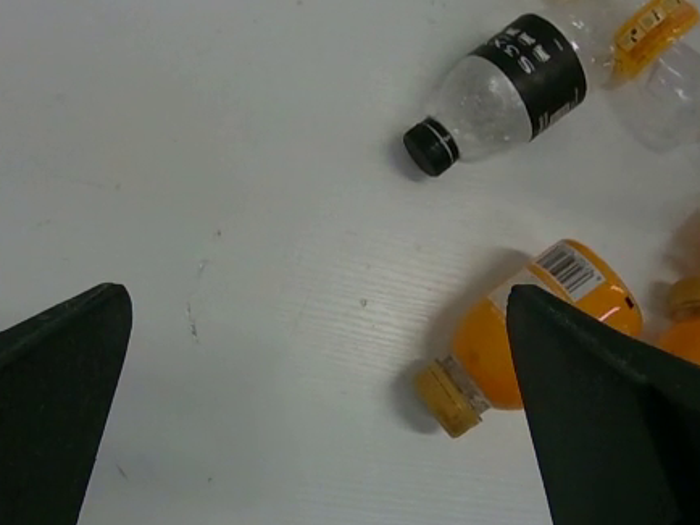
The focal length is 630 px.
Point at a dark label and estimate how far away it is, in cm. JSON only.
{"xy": [533, 50], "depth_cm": 34.6}
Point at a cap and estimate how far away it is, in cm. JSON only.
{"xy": [428, 142], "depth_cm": 35.2}
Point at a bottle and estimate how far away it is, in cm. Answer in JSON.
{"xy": [468, 382], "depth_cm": 32.1}
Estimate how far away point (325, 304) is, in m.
0.354
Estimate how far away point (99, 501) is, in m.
0.316
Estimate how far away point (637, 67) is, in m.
0.390
